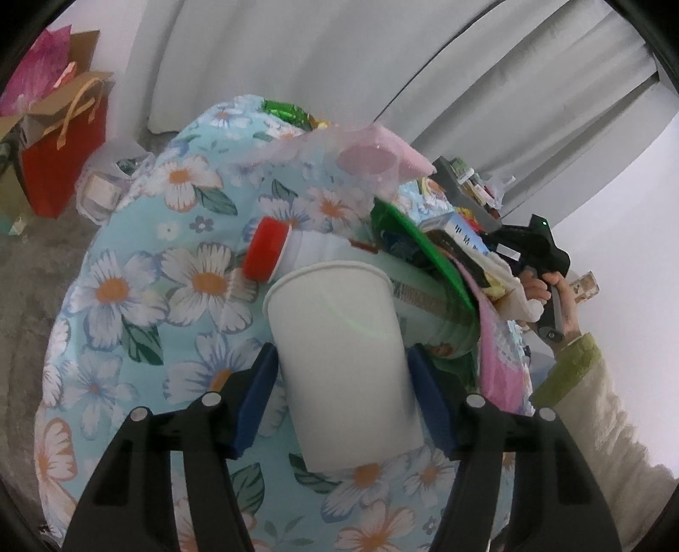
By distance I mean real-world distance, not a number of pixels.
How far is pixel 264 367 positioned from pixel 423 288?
0.12 m

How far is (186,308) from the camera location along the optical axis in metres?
0.13

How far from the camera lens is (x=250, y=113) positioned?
28.2 cm

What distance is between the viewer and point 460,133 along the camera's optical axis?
940mm

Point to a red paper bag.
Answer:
[60,157]

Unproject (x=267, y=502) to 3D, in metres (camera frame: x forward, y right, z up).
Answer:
(0.098, -0.037, -0.116)

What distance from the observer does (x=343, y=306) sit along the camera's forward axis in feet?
0.35

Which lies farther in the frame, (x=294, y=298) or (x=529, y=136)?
(x=529, y=136)

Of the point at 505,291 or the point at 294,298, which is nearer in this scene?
the point at 294,298

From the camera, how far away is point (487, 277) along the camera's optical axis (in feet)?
0.66

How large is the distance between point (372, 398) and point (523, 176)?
6.222 ft

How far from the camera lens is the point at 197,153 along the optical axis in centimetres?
19.0

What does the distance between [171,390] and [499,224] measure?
1.57 metres

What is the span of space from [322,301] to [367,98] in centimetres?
106.1

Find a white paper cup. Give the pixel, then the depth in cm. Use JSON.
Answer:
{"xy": [340, 348], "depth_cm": 10.1}

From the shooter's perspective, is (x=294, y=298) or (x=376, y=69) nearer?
(x=294, y=298)

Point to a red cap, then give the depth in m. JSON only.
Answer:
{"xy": [267, 249], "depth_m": 0.143}

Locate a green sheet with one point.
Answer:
(425,251)

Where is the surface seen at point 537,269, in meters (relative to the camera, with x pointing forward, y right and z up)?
(0.278, 0.270, 0.019)

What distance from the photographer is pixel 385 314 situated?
0.12 meters

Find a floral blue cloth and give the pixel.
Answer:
[140, 276]

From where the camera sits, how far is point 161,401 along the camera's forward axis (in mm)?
102
